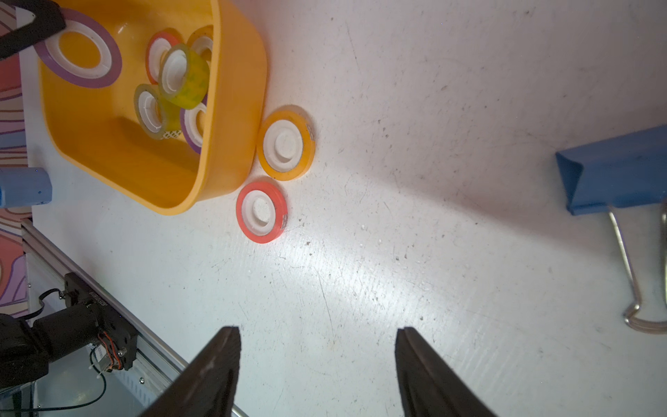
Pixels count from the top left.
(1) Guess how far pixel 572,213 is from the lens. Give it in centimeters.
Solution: Approximately 12.9 cm.
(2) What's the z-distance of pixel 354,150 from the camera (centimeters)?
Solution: Approximately 18.0 cm.
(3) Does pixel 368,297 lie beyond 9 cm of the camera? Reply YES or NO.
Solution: YES.
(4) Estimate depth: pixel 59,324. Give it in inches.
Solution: Approximately 13.1 in.
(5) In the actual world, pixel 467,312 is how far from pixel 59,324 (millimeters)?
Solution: Approximately 517 mm.
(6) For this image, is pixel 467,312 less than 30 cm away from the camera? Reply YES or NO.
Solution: YES.
